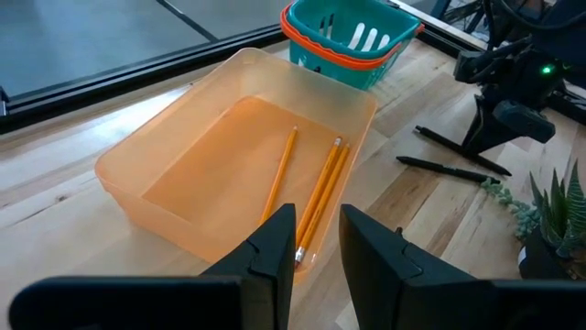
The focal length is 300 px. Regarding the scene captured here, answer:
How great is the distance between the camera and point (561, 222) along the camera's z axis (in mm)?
261

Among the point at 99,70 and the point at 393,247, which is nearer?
the point at 393,247

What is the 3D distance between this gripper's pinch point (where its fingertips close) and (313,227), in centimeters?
19.9

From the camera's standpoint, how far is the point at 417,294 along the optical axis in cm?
5.1

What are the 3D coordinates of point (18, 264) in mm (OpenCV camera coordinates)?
(-219, 77, 233)

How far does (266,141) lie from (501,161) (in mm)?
347

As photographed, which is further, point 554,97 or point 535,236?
point 554,97

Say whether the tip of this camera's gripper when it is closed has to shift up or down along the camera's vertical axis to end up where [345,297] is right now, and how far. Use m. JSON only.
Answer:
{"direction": "down", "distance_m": 0.099}

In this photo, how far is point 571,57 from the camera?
31.8 cm

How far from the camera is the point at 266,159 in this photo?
35.3 cm

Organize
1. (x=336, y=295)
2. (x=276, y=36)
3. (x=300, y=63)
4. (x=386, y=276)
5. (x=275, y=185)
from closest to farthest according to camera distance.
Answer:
1. (x=386, y=276)
2. (x=336, y=295)
3. (x=275, y=185)
4. (x=300, y=63)
5. (x=276, y=36)

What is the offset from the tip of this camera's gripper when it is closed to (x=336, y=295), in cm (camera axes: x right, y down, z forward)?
(2.8, 9.7, 15.8)

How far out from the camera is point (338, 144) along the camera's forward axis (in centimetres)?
38.2

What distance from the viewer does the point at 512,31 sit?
0.376 metres

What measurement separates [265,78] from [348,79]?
11.4 cm

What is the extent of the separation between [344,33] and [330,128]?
263 millimetres

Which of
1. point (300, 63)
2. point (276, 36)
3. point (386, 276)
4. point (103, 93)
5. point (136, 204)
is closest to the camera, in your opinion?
point (386, 276)

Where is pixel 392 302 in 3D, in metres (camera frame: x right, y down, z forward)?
(0.020, 0.028, 0.061)

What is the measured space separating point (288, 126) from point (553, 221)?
0.295 m

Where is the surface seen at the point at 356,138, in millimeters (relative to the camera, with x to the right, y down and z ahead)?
(80, -37, 385)

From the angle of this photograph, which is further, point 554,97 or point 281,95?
point 554,97

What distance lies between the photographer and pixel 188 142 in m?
0.336

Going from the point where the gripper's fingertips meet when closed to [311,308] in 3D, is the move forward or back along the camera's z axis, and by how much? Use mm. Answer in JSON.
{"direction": "forward", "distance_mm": 146}

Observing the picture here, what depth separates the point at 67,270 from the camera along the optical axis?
236 millimetres

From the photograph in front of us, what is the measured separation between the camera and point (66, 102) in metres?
0.335

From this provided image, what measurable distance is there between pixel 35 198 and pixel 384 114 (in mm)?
437

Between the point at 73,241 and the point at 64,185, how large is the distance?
6.5 centimetres
